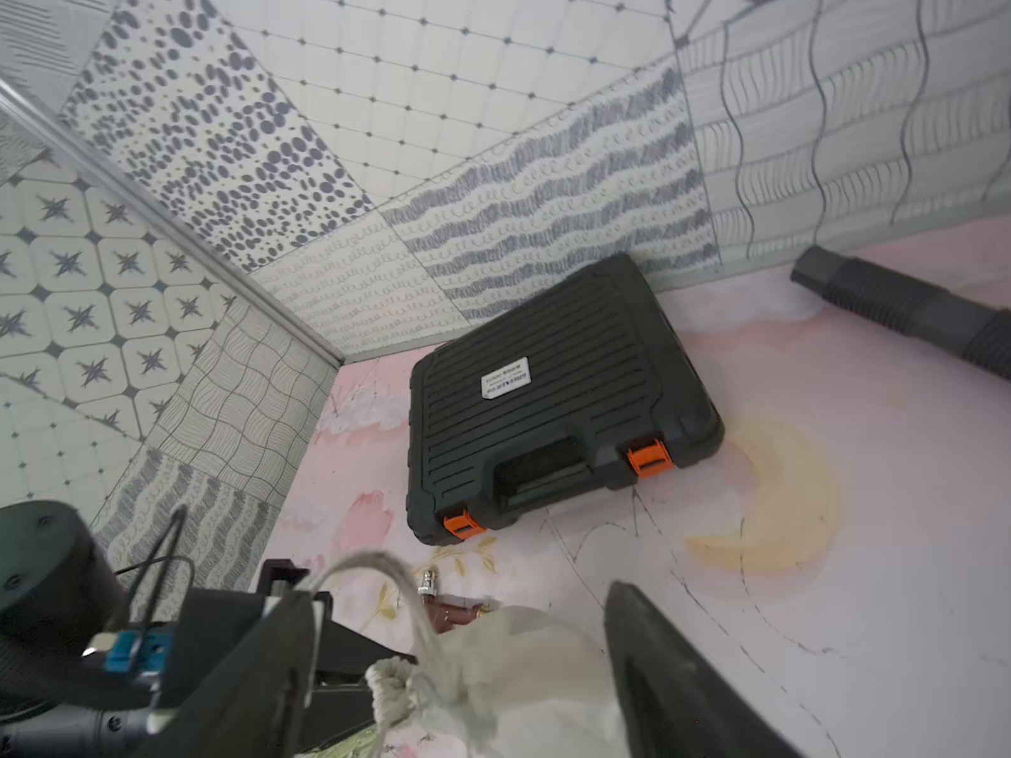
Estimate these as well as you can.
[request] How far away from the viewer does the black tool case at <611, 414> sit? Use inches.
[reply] 17.7
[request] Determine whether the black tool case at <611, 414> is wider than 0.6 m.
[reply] no
